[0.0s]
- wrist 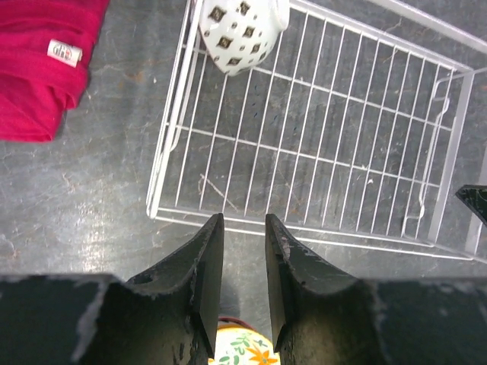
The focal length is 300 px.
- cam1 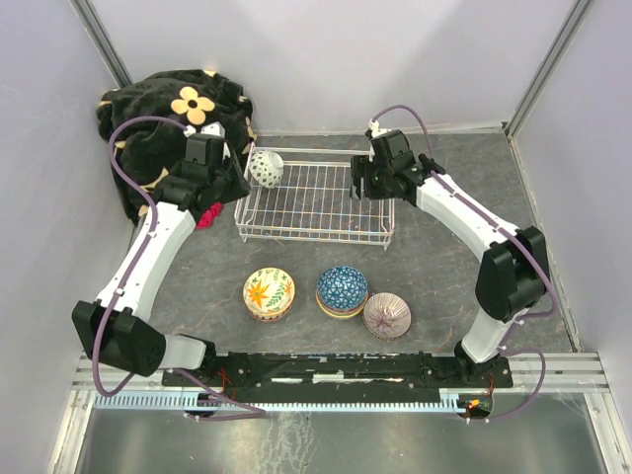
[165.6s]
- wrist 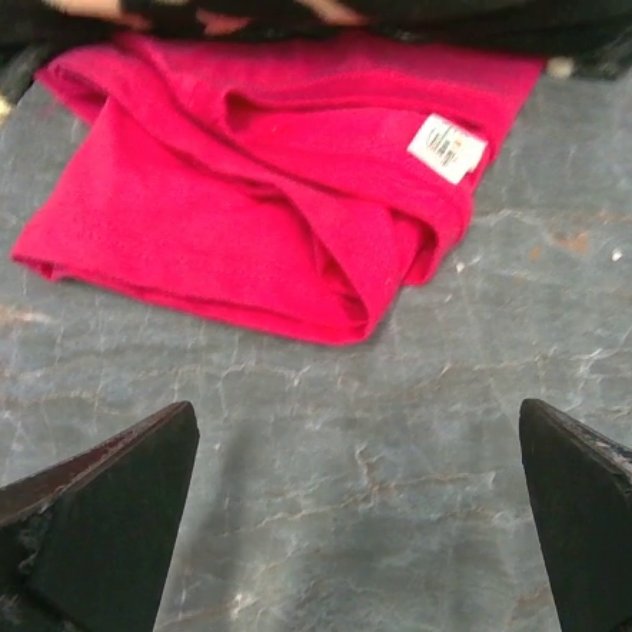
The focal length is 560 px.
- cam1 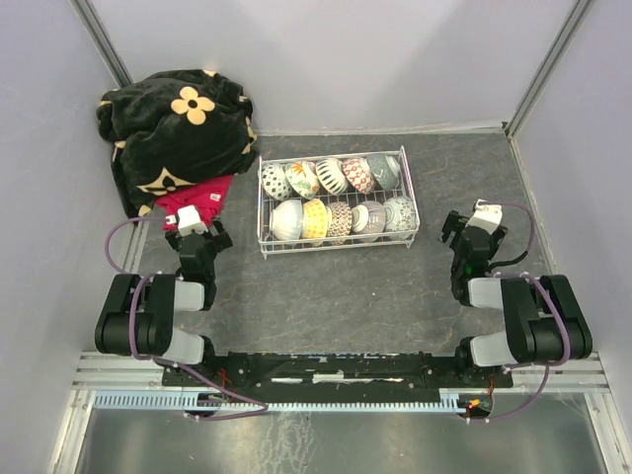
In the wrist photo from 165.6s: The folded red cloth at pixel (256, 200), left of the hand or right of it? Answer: left
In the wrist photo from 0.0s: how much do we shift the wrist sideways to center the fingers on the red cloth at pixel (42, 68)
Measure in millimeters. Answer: 198 to the left
